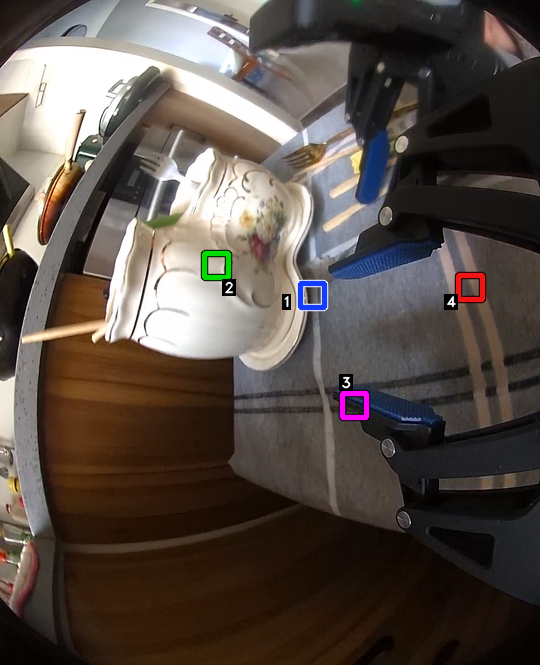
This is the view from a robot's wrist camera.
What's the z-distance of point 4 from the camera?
0.119m
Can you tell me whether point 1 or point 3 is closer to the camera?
Point 3
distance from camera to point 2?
0.150m
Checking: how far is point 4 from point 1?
0.132m
